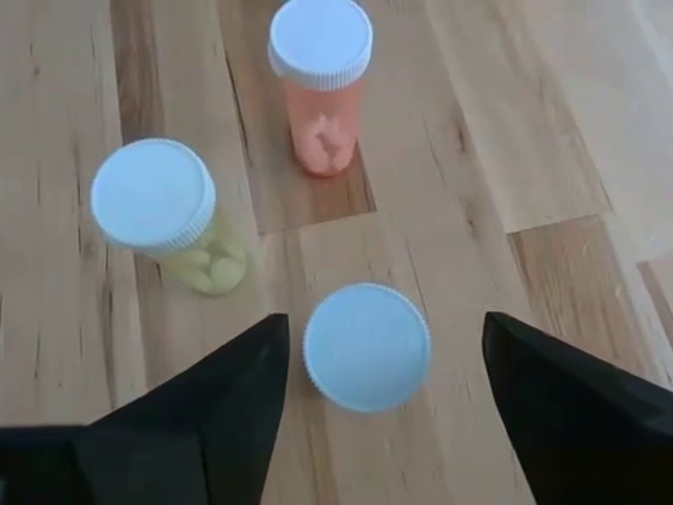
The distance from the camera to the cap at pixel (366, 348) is 3.6 inches.
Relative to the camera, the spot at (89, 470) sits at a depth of 1.5 inches.
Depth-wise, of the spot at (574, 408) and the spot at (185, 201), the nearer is the spot at (574, 408).
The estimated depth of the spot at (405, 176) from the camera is 6.6 inches.
